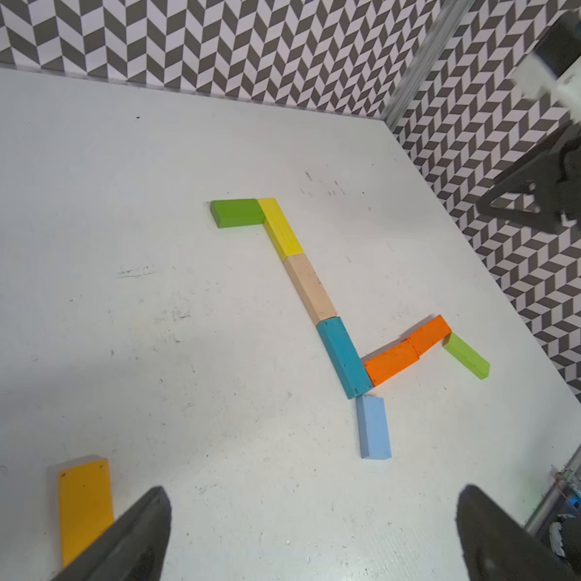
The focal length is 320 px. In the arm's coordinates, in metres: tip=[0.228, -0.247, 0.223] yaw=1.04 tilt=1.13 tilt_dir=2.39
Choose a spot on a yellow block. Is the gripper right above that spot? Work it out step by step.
Yellow block: at (85, 503)
Where the gripper would land: (186, 529)
Error right in the image ≈ -0.072 m
Error up in the image ≈ 0.014 m
Image right, in the arm's axes = (cos(yaw), sin(yaw)) = (cos(1.04), sin(1.04)) = (0.506, 0.862)
Image up, in the arm's axes = (-sin(yaw), cos(yaw)) = (-0.862, 0.506)
Move = error right × image right + error up × image up = -0.072 × (0.506, 0.862) + 0.014 × (-0.862, 0.506) = (-0.049, -0.055) m
New position = tip + move = (0.228, -0.247) + (-0.049, -0.055) = (0.179, -0.302) m
Distance to move = √((-0.049)² + (-0.055)²) = 0.074 m
Lined up (within 0.02 m)? 0.074 ≥ 0.02, so no
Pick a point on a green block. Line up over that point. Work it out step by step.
Green block: at (234, 212)
Where the gripper would land: (186, 529)
Error right in the image ≈ -0.002 m
Error up in the image ≈ 0.311 m
Image right, in the arm's axes = (cos(yaw), sin(yaw)) = (cos(1.04), sin(1.04)) = (0.506, 0.862)
Image up, in the arm's axes = (-sin(yaw), cos(yaw)) = (-0.862, 0.506)
Move = error right × image right + error up × image up = -0.002 × (0.506, 0.862) + 0.311 × (-0.862, 0.506) = (-0.269, 0.156) m
New position = tip + move = (0.228, -0.247) + (-0.269, 0.156) = (-0.041, -0.091) m
Distance to move = √((-0.269)² + 0.156²) = 0.311 m
Lined up to begin with (within 0.02 m)? 0.311 ≥ 0.02, so no
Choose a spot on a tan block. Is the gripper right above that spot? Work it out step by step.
Tan block: at (312, 291)
Where the gripper would land: (186, 529)
Error right in the image ≈ 0.107 m
Error up in the image ≈ 0.233 m
Image right, in the arm's axes = (cos(yaw), sin(yaw)) = (cos(1.04), sin(1.04)) = (0.506, 0.862)
Image up, in the arm's axes = (-sin(yaw), cos(yaw)) = (-0.862, 0.506)
Move = error right × image right + error up × image up = 0.107 × (0.506, 0.862) + 0.233 × (-0.862, 0.506) = (-0.147, 0.210) m
New position = tip + move = (0.228, -0.247) + (-0.147, 0.210) = (0.081, -0.037) m
Distance to move = √((-0.147)² + 0.210²) = 0.256 m
Lined up (within 0.02 m)? 0.256 ≥ 0.02, so no
